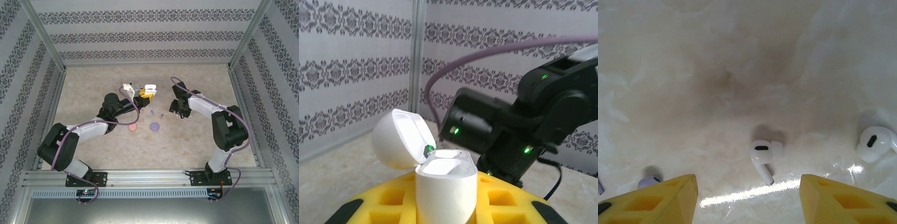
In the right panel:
Q1. Length of the straight line joining pixel (680, 146) and the white earbud at pixel (764, 155) (inches)? Use a full sentence.
A1. Taking depth into account, pixel (680, 146) and the white earbud at pixel (764, 155) are 2.5 inches apart.

Q2. How far into the scene is the white earbud at pixel (764, 155), counting from the camera (inches)? Use a full sentence.
A2. The depth at the white earbud at pixel (764, 155) is 4.4 inches.

Q3. depth from camera for pixel (716, 98)
Report lengths in inches. Tell me briefly.
A3. Pixel (716, 98) is at a depth of 4.9 inches.

Q4. Compute the depth of pixel (716, 164) in camera coordinates. Report lengths in inches. Use a full sentence.
A4. In this image, the depth of pixel (716, 164) is roughly 5.2 inches.

